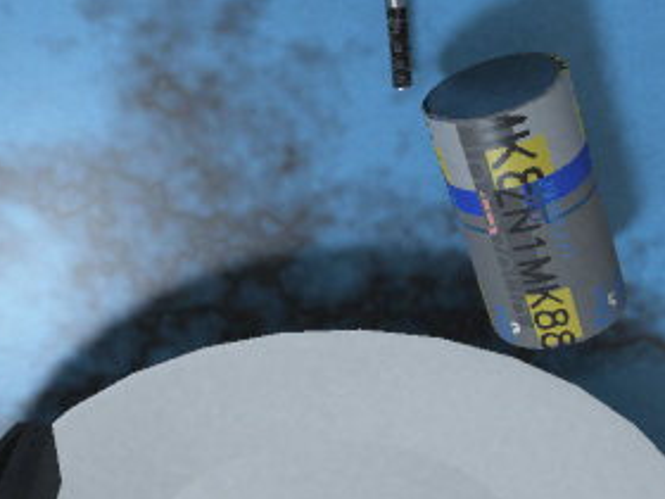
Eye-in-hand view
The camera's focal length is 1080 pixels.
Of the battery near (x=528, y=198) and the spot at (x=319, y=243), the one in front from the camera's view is the battery near (x=528, y=198).
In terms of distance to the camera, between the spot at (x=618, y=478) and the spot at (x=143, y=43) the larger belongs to the spot at (x=618, y=478).
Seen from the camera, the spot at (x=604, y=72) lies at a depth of 255 millimeters.
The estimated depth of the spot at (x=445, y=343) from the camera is 264 millimeters.
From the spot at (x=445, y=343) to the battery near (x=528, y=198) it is 48 millimeters.
